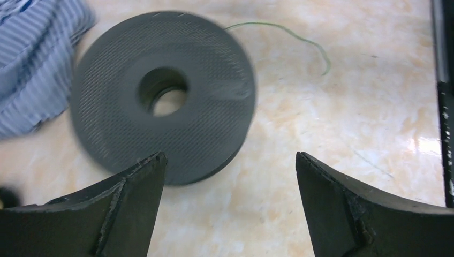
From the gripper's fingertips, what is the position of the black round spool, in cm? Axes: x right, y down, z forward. [-7.0, -10.5, 10.7]
